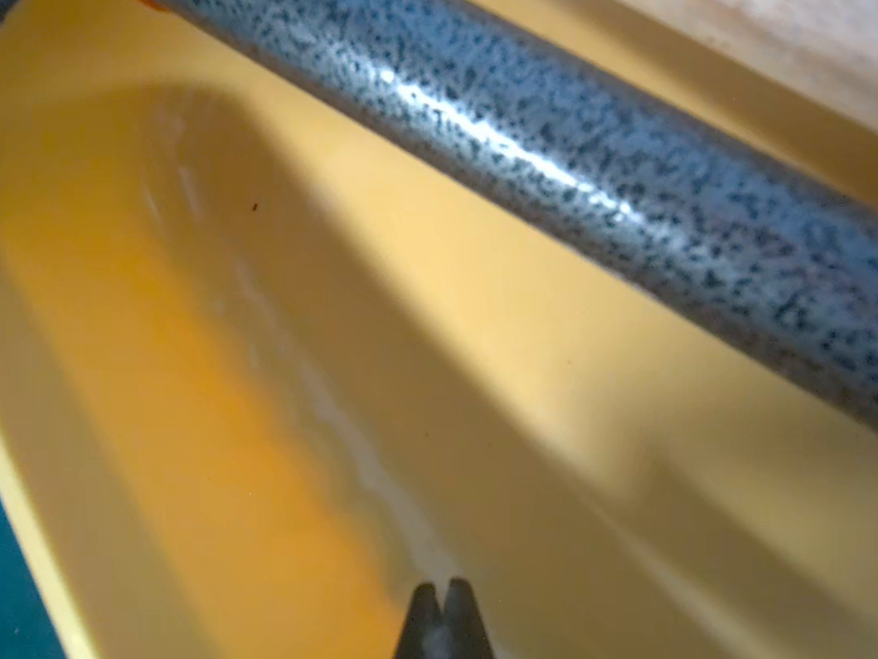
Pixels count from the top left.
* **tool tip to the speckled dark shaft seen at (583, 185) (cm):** 7
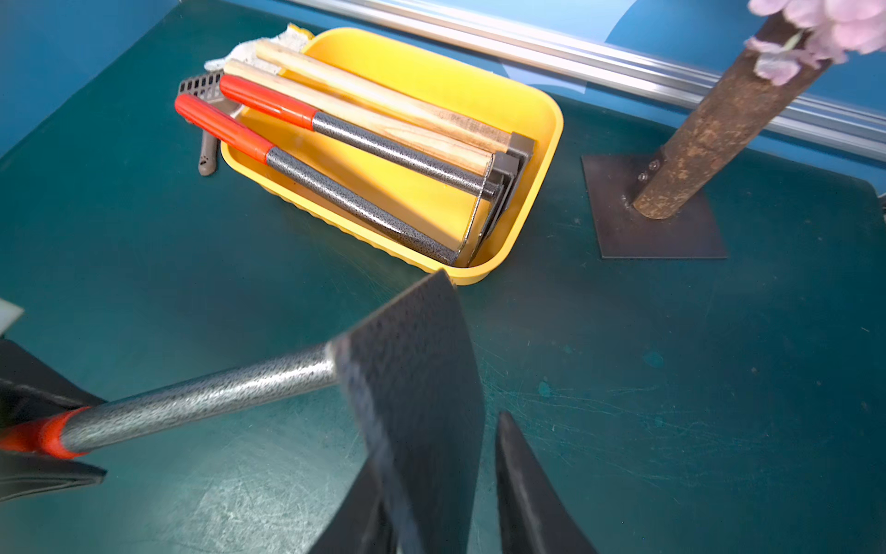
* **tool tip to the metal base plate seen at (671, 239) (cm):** 40
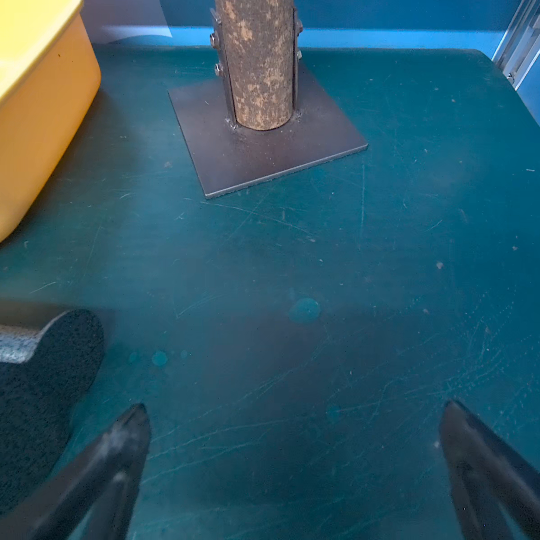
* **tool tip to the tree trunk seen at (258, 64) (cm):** 22
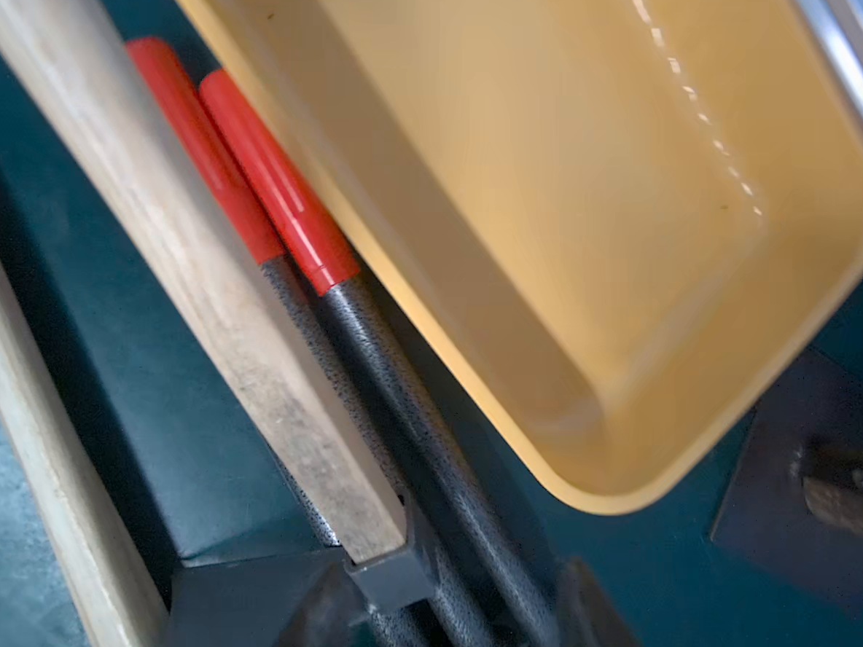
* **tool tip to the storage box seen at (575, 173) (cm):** 26
